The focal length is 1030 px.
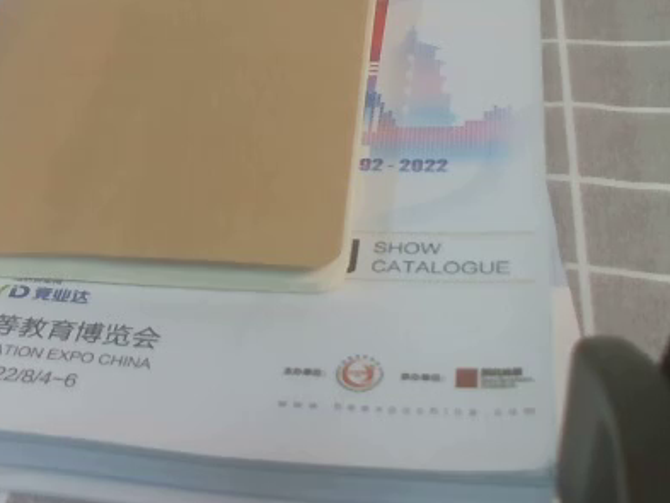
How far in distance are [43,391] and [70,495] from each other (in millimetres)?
26

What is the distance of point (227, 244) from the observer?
10.76 inches

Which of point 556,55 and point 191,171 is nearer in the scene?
point 191,171

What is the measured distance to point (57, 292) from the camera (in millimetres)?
276

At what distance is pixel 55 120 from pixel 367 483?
0.155 m

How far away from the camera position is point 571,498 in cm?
11.6

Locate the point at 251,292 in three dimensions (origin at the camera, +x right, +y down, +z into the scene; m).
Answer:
(-0.022, 0.011, 0.274)

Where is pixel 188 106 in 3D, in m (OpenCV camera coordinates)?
(-0.046, -0.045, 0.317)

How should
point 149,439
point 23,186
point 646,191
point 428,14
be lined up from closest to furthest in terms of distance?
point 149,439
point 23,186
point 646,191
point 428,14

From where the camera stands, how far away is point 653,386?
0.102 metres

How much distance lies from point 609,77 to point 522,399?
0.517 feet

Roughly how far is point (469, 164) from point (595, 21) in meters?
0.113

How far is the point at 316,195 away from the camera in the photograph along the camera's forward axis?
0.943ft

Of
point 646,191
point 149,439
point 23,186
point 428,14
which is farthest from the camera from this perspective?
point 428,14

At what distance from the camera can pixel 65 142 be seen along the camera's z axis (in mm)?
308

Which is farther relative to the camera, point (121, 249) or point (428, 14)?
point (428, 14)

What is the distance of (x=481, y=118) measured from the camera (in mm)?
322

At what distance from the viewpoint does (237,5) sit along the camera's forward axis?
0.356 meters

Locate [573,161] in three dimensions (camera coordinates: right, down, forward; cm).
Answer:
(7.4, -2.8, 33.1)

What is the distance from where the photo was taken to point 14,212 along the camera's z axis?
0.941 ft

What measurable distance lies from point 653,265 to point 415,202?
0.068 m

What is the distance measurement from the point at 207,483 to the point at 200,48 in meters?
0.156

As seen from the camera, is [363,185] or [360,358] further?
[363,185]
